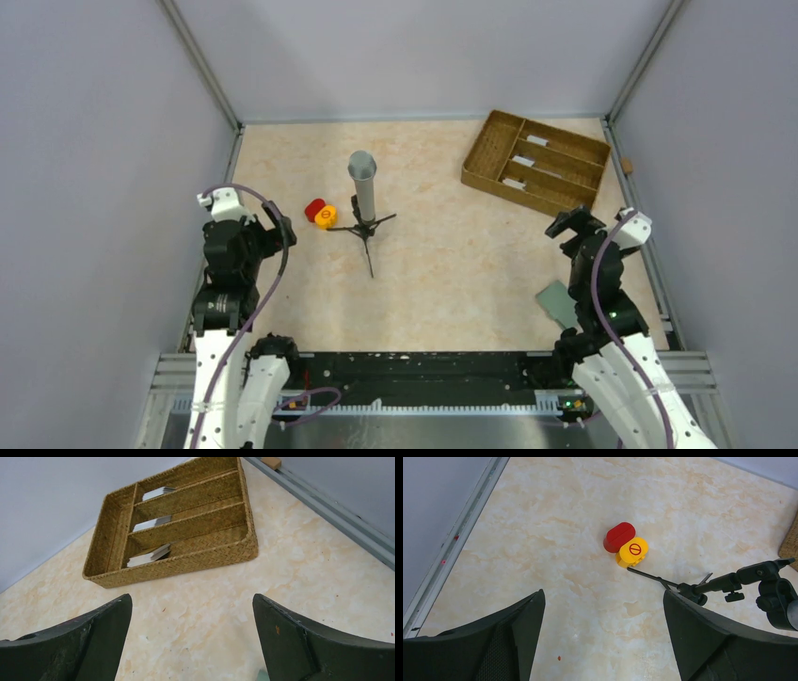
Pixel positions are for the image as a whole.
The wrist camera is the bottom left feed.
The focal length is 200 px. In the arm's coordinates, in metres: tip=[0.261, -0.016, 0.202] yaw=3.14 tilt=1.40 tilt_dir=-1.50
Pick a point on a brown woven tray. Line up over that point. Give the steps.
Brown woven tray: pixel (210, 557)
Going straight down, the gripper lands at: (243, 642)
Offset right in the image ≈ -0.033 m
Offset up in the image ≈ 0.132 m
Image right, in the arm's axes = (cos(yaw), sin(yaw)) = (cos(3.14), sin(3.14)) = (-1.000, 0.002)
Image up, in the arm's axes = (-sin(yaw), cos(yaw)) = (-0.002, -1.000)
Move = offset right * image right + offset up * image up = -0.033 * (-1.000, 0.002) + 0.132 * (-0.002, -1.000) = (0.033, -0.132) m
New position = tip + move = (0.261, -0.016) + (0.033, -0.132) = (0.294, -0.148) m
Length of the move = sqrt(0.033^2 + (-0.132)^2) = 0.136 m
Already lined up (within 0.02 m)? 0.136 >= 0.02, so no
